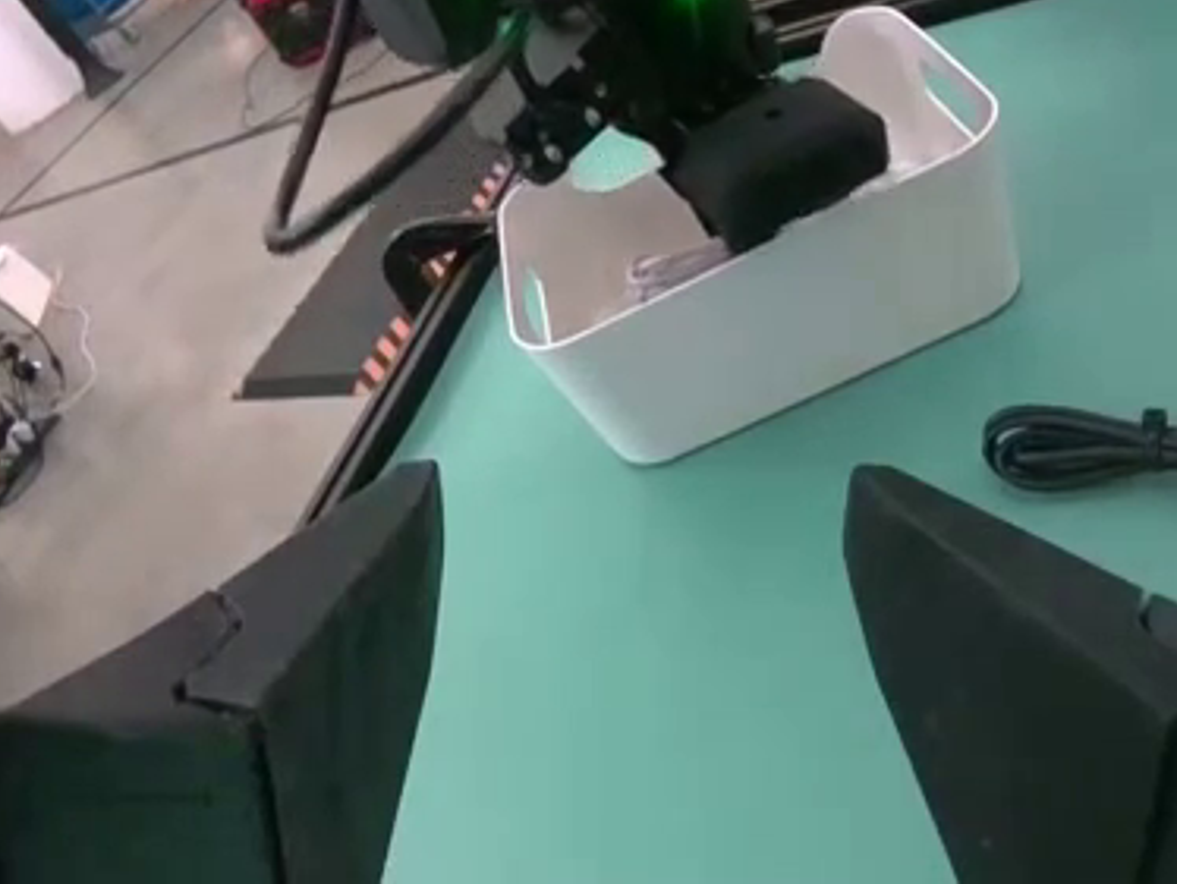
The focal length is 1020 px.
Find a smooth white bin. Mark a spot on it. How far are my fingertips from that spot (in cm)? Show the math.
Where the fingertips would meet: pixel (651, 505), depth: about 11.0 cm
Smooth white bin: pixel (885, 272), depth: about 36.9 cm
Forward = object depth - fingertip depth = 36.9 - 11.0 = 25.9 cm
Right of the fingertips: about 10.9 cm
Down from the fingertips: about -3.9 cm
Straight-line distance = sqrt(forward^2 + right^2 + down^2) = sqrt(25.9^2 + 10.9^2 + (-3.9)^2) = 28.4 cm
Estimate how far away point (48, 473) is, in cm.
266.3
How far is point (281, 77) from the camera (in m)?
4.126
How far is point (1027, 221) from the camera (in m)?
0.418
